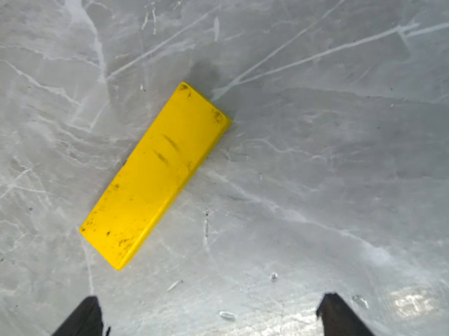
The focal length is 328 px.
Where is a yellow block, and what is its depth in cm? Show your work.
Location: (155, 175)
Opposite edges: (97, 251), (208, 100)
Size in the image = sqrt((208 - 97)**2 + (251 - 100)**2) = 187 px
True size ~ 9.0 cm
Distance from the camera = focal length * true size / size in the image = 328 * 9.0 / 187 = 15.8 cm
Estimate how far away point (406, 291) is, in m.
0.151
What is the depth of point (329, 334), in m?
0.089
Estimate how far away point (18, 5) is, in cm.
19.2
